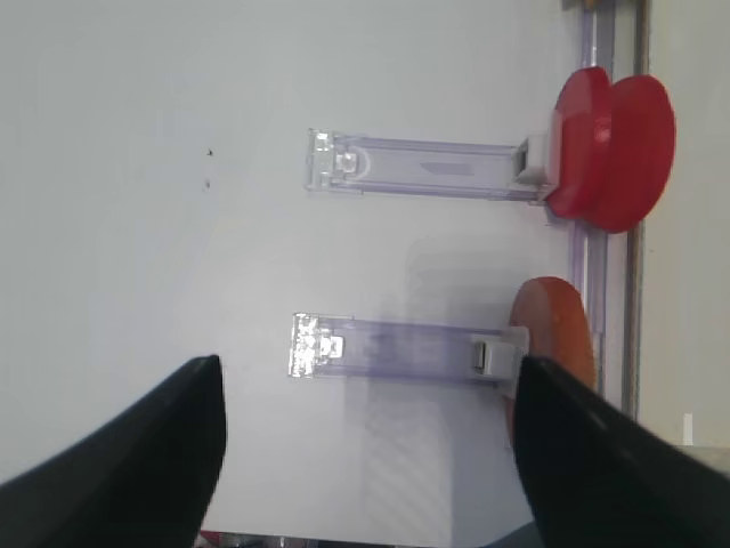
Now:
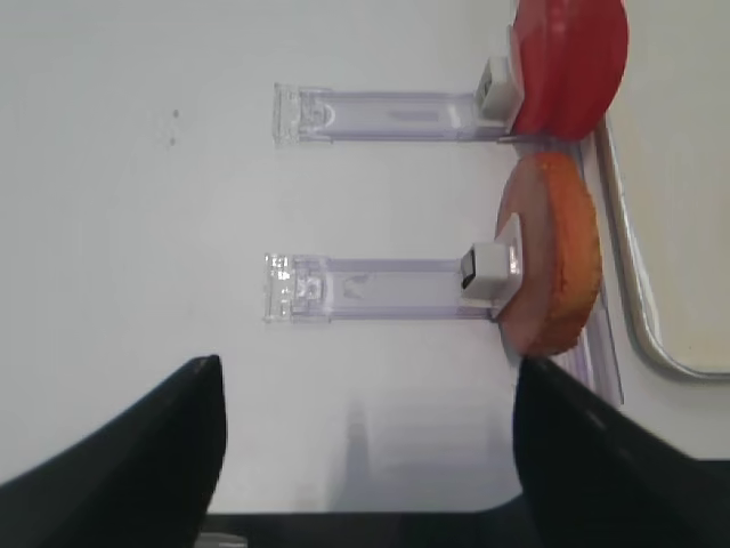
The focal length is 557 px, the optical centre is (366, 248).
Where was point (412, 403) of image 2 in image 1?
[417, 462]
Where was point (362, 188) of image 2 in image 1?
[388, 247]
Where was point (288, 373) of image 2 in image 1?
[309, 426]
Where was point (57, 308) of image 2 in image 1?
[108, 350]
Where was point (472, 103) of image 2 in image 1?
[509, 160]
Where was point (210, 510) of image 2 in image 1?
[241, 537]
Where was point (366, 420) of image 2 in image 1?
[376, 473]
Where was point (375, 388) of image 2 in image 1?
[386, 445]
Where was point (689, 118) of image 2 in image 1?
out of view
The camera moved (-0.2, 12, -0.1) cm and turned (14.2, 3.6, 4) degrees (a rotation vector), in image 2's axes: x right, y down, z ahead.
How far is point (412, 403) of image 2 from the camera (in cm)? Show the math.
Match in image 1: (417, 462)
Lens distortion: small
Corrected for the turn = (417, 462) rotated by (-14.2, -3.6, -4) degrees = (408, 636)
Disparity in y = 636 - 403 = 233 px
Pixels from centre = 636 - 248 = 388 px
Depth = (focal length · move down - pixels from centre · move ahead) / disparity = (557 · 12 - 388 · (-0.1)) / 233 = (6684 - (-38.8)) / 233 = 6722.8 / 233 = 28.9 cm
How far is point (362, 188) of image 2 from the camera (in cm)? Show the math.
Match in image 1: (388, 247)
Lens distortion: small
Corrected for the turn = (388, 247) rotated by (-14.2, -3.6, -4) degrees = (358, 387)
Disparity in y = 387 - 188 = 199 px
Pixels from centre = 387 - 248 = 139 px
Depth = (focal length · move down - pixels from centre · move ahead) / disparity = (557 · 12 - 139 · (-0.1)) / 199 = (6684 - (-13.9)) / 199 = 6697.9 / 199 = 33.7 cm
